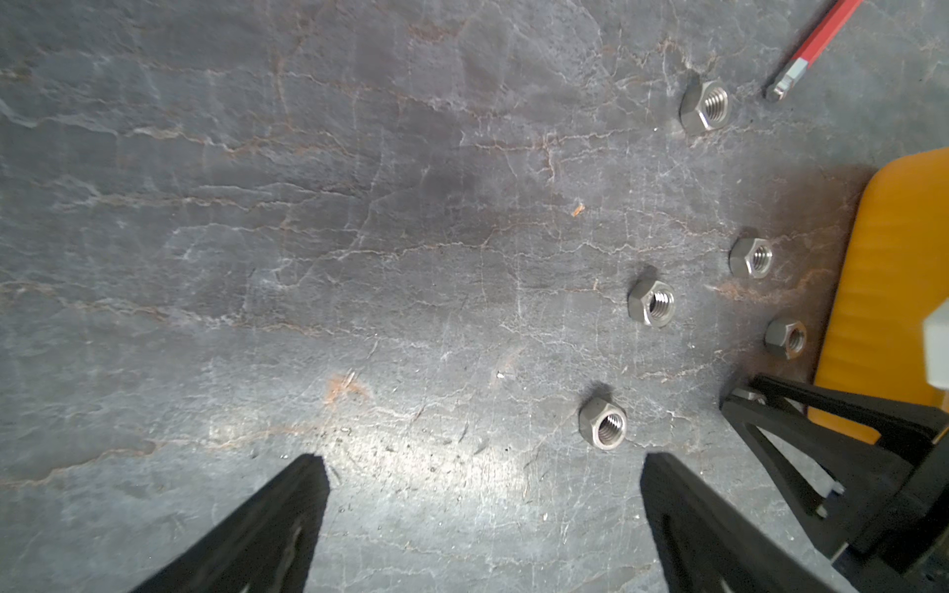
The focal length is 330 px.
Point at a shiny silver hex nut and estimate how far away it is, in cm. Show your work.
Pixel: (650, 303)
Opposite edges: (627, 303), (675, 303)
Apparent size = 675 − 627 = 48 px
Physical size ≈ 2.8 cm
Depth = focal length × physical size / apparent size = 330 × 2.8 / 48 = 19.2 cm
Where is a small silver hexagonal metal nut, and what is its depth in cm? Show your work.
Pixel: (786, 334)
Opposite edges: (766, 331), (805, 344)
Apparent size = √((805 − 766)² + (344 − 331)²) = 41 px
Physical size ≈ 2.9 cm
Depth = focal length × physical size / apparent size = 330 × 2.9 / 41 = 23.3 cm
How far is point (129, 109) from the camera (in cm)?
11.3
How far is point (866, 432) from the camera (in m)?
0.196
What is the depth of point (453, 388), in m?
0.163
